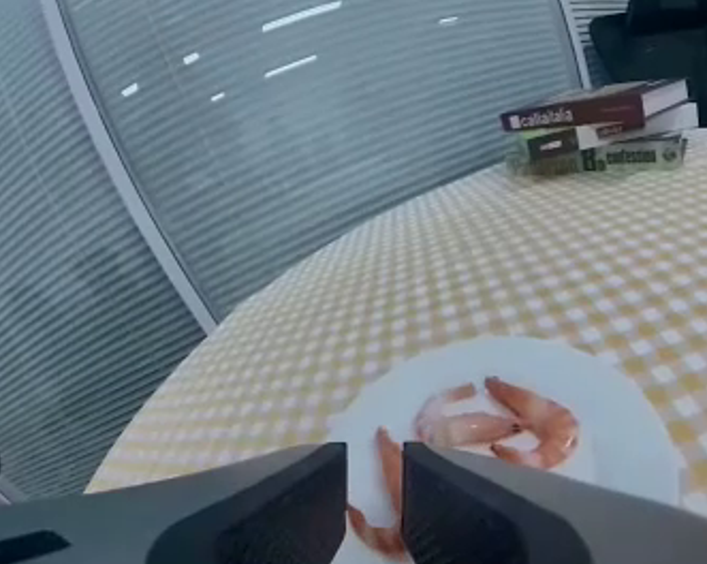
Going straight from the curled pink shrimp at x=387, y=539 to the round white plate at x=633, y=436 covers 10 centimetres.
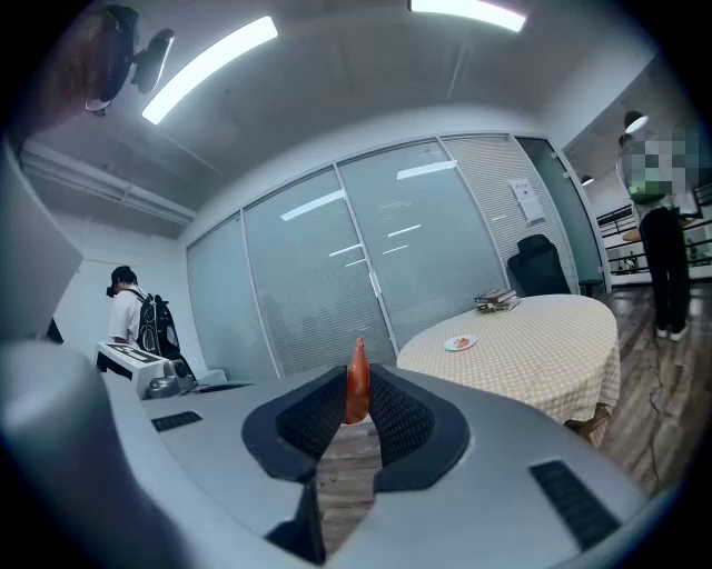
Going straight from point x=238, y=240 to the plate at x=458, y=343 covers 200 centimetres.
